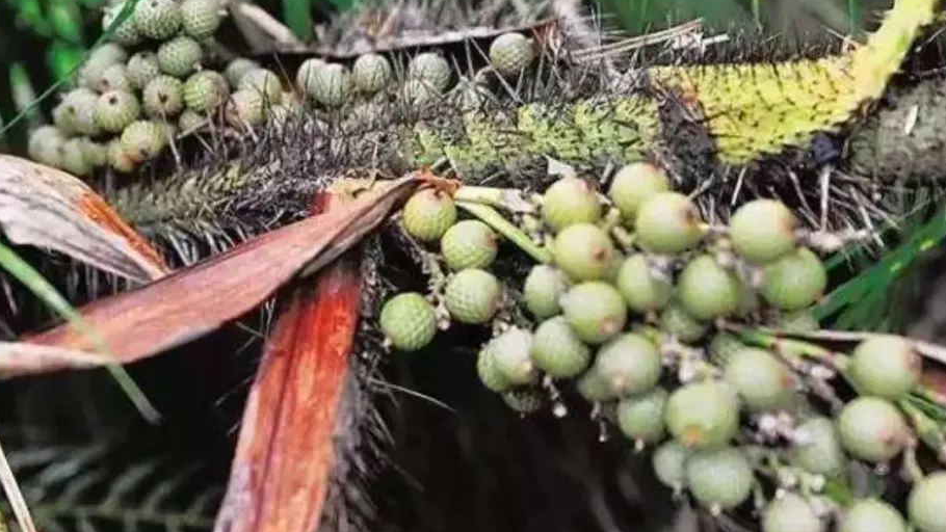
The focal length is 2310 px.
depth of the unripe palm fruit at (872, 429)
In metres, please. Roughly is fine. 0.48 metres or so.
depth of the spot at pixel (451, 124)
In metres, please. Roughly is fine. 0.59 metres or so.
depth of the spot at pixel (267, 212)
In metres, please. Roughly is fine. 0.61 metres or so.
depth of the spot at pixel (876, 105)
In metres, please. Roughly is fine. 0.53 metres or so.
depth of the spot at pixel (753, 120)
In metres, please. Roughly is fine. 0.54 metres or so.
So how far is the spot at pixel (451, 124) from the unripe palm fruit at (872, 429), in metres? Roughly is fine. Roughly 0.16 metres.
